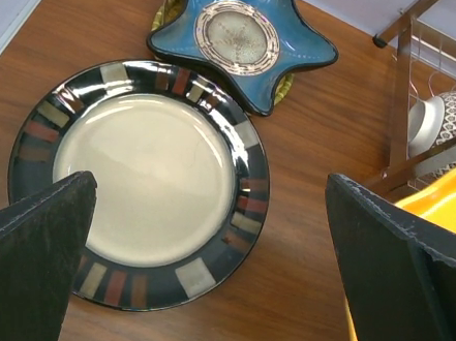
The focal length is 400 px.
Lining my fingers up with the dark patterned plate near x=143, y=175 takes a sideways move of 3 inches to the left.
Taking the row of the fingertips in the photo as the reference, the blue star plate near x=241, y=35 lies above it.
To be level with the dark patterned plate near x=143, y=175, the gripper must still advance 5 inches.
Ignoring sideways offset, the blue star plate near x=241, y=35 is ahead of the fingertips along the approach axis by 12 inches.
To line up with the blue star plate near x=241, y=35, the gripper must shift right.
